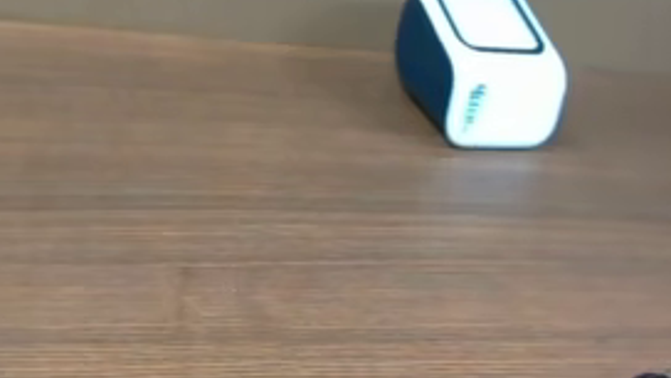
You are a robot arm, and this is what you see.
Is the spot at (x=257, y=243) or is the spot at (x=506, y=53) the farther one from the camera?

the spot at (x=506, y=53)

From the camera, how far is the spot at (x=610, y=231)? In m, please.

approximately 0.51 m

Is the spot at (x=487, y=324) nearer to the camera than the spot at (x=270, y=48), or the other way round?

the spot at (x=487, y=324)

